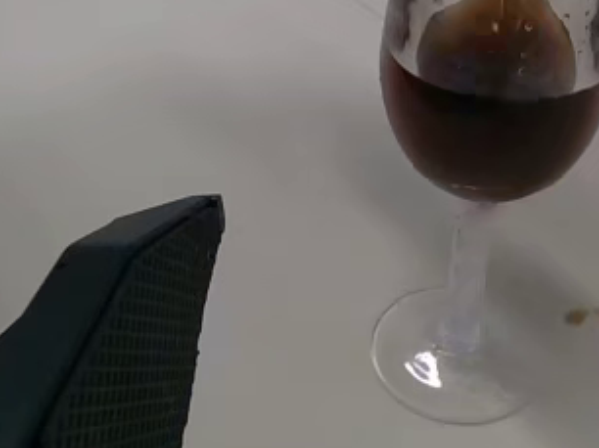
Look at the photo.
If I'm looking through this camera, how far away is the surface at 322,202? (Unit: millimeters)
374 millimeters
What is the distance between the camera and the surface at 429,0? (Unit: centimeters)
19.7 centimeters
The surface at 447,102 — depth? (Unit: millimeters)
206 millimeters
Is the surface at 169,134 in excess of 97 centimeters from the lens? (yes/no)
No
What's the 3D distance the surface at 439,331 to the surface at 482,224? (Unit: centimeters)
6.6 centimeters
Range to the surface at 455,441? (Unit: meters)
0.275 meters
